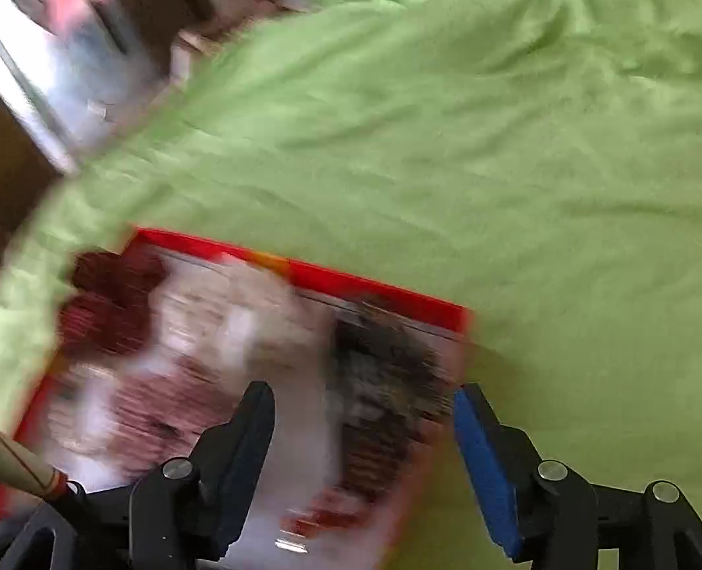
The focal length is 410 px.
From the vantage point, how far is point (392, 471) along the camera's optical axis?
0.537 feet

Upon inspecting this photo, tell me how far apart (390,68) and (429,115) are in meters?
0.085

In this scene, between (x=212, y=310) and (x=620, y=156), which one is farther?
(x=620, y=156)

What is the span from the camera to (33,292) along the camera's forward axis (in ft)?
1.038

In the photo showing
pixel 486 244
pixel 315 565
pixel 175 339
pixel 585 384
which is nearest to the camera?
pixel 315 565

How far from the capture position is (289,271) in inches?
9.15

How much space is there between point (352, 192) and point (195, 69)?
356 millimetres

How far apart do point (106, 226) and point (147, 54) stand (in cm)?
77.0

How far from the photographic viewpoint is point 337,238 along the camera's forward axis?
0.265 meters

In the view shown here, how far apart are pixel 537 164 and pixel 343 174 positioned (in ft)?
0.475

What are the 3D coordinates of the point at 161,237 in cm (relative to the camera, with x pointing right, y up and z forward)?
(-14.1, 3.5, 27.6)

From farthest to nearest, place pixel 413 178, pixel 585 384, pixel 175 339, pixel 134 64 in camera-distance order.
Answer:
pixel 134 64, pixel 413 178, pixel 175 339, pixel 585 384

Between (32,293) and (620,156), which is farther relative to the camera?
(32,293)

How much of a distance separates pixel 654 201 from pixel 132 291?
0.363 meters

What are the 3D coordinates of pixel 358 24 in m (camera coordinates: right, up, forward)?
(0.006, 0.290, 0.382)

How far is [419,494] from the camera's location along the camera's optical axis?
167 millimetres

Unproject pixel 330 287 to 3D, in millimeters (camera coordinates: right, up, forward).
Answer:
(-12, -2, 226)

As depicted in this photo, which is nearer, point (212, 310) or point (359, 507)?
point (359, 507)

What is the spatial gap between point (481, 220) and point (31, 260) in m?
0.460

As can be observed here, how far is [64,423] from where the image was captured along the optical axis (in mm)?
222

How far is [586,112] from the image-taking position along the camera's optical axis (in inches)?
11.15

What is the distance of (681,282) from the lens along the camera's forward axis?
182 millimetres

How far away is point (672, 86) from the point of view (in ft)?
0.862
